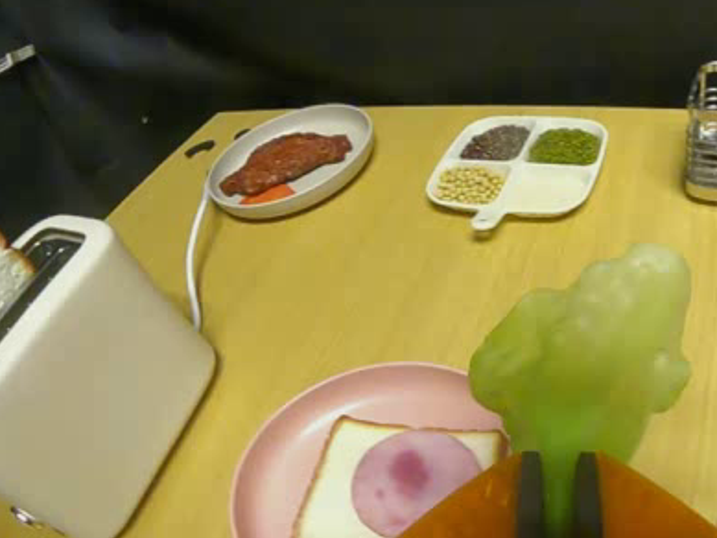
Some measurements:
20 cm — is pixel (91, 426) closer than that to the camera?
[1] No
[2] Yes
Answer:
1
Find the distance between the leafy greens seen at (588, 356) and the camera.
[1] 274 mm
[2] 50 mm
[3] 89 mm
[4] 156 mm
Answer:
4
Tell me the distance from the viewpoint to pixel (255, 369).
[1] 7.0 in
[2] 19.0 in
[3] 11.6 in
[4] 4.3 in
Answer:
2
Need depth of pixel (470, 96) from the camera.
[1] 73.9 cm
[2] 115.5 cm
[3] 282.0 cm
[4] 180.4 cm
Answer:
1
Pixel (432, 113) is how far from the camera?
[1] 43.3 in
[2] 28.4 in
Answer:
2
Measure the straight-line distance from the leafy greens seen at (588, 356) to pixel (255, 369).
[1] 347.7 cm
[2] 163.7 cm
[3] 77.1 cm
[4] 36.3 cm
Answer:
4
